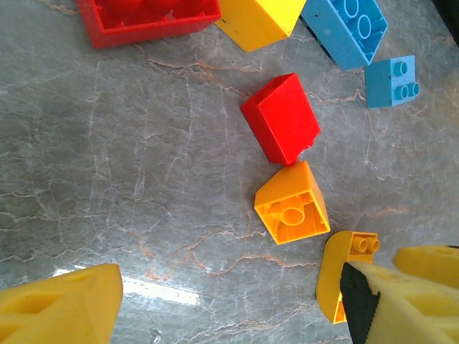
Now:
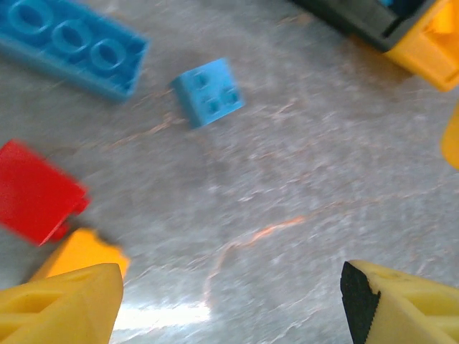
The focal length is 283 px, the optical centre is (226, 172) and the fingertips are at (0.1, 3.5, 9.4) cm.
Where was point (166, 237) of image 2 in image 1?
[332, 191]
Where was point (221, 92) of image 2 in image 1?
[409, 84]
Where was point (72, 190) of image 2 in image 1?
[314, 128]
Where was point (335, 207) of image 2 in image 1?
[427, 209]
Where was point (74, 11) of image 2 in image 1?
out of view
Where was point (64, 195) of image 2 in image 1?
[310, 129]
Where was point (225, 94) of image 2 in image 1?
[411, 86]
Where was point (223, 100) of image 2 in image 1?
[409, 90]
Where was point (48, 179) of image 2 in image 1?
[305, 113]
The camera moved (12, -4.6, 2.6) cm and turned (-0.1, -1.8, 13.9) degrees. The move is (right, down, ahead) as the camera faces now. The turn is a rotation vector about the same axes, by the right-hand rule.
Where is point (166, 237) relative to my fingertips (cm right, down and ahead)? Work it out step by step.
In image 1: (332, 191)
Lens distortion: small
Corrected for the turn = (332, 191) rotated by (0.1, 1.8, -13.9) degrees = (344, 163)
Parallax in x = 344 - 166 = 178 px
Pixels from centre = 344 - 226 = 118 px
Depth = (focal length * move right - pixels from centre * move ahead) / parallax = (283 * 12 - 118 * 2.6) / 178 = (3396 - 306.8) / 178 = 3089.2 / 178 = 17.4 cm
Right of the camera = (x - centre x) * depth / focal length = (166 - 226) * 17.4 / 283 = -3.7 cm
Down from the camera = (y - centre y) * depth / focal length = (237 - 172) * 17.4 / 283 = 4.0 cm
Offset = (right, down, depth) - fingertips = (-3.7, 4.0, 17.4) - (0.1, 3.5, 9.4) = (-3.8, 0.5, 8.0) cm
Between the fingers? no
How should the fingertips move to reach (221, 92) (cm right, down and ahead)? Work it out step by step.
In image 1: (409, 84)
Lens distortion: small
Corrected for the turn = (409, 84) rotated by (0.1, 1.8, -13.9) degrees = (395, 38)
Parallax in x = 395 - 221 = 174 px
Pixels from centre = 395 - 226 = 169 px
Depth = (focal length * move right - pixels from centre * move ahead) / parallax = (283 * 12 - 169 * 2.6) / 174 = (3396 - 439.4) / 174 = 2956.6 / 174 = 17.0 cm
Right of the camera = (x - centre x) * depth / focal length = (221 - 226) * 17.0 / 283 = -0.3 cm
Down from the camera = (y - centre y) * depth / focal length = (92 - 172) * 17.0 / 283 = -4.8 cm
Offset = (right, down, depth) - fingertips = (-0.3, -4.8, 17.0) - (0.1, 3.5, 9.4) = (-0.4, -8.3, 7.6) cm
Between the fingers? no
